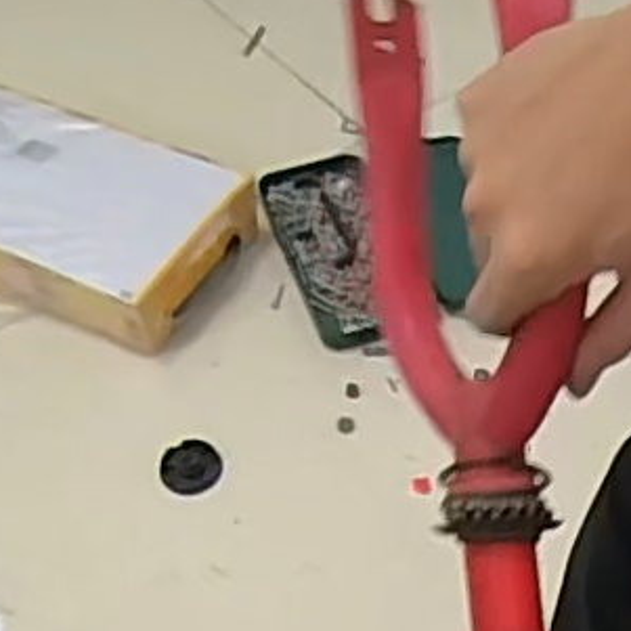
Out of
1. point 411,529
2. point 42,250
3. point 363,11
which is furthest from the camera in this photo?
point 42,250

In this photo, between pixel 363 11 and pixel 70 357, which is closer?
pixel 363 11

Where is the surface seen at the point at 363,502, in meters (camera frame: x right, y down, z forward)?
(0.042, 0.162, 1.032)

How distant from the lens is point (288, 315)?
119.1 centimetres

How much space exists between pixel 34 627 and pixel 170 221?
420 mm

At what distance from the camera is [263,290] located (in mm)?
1216

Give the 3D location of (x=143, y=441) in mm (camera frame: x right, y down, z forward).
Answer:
(-158, 115, 1096)

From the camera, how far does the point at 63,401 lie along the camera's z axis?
3.706ft

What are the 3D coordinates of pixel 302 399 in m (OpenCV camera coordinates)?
(-0.012, 0.079, 1.119)

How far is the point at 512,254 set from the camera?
383 millimetres

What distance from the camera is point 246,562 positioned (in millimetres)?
1011

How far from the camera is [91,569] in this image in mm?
1020

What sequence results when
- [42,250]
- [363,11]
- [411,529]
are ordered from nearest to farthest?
1. [363,11]
2. [411,529]
3. [42,250]

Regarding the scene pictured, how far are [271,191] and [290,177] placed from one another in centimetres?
2.6

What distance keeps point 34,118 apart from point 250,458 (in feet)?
1.46

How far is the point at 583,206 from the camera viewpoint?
1.227ft

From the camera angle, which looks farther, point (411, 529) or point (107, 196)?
point (107, 196)

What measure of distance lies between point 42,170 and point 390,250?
2.591 ft

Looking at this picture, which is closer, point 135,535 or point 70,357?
point 135,535

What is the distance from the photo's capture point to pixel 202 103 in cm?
145.3

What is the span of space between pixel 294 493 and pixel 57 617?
226 mm

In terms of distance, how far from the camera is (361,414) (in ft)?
3.61

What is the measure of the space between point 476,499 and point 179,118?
1.08 m
